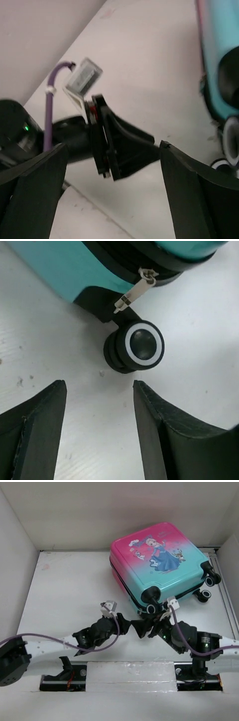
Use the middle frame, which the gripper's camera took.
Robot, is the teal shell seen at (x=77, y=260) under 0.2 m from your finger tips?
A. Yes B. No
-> A
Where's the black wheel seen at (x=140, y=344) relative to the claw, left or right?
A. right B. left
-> A
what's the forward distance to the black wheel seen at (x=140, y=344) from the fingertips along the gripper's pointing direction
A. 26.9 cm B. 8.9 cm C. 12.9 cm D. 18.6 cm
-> B
